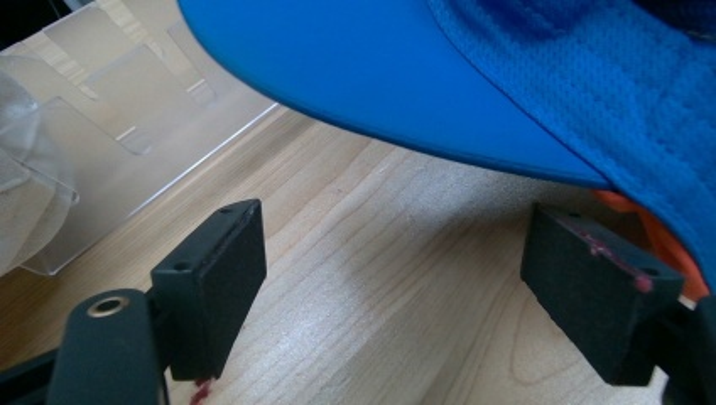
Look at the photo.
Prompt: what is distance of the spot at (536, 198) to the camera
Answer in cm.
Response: 15.5

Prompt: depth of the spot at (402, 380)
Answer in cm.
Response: 12.7

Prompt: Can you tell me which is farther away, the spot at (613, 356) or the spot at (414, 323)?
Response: spot at (414, 323)

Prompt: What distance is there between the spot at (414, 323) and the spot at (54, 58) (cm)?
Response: 21.2

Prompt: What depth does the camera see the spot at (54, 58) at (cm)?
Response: 18.1

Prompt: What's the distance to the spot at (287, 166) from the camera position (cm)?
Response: 19.0

